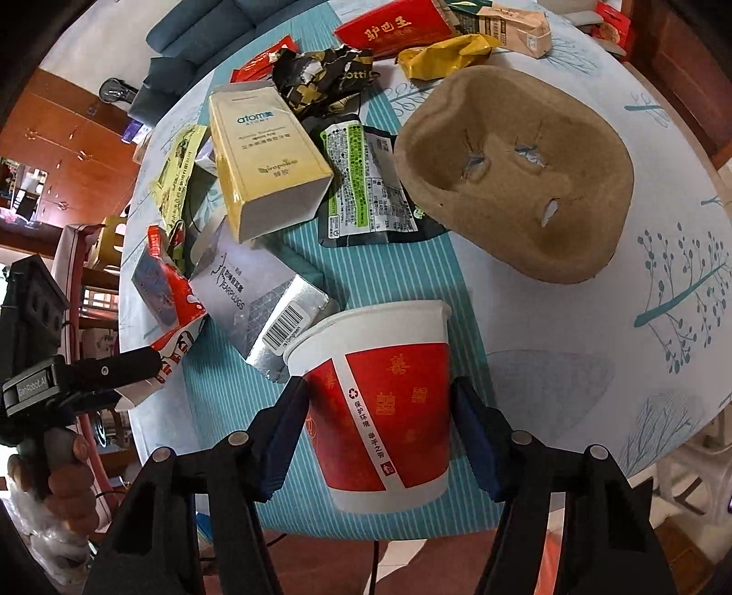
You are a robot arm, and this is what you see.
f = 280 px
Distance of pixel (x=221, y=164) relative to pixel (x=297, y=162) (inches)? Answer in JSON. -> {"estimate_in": 1.8}
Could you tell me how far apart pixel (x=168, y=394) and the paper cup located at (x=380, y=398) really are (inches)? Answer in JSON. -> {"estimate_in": 8.6}
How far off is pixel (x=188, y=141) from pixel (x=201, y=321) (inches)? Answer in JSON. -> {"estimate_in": 6.3}
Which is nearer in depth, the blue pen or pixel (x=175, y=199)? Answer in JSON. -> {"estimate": null}
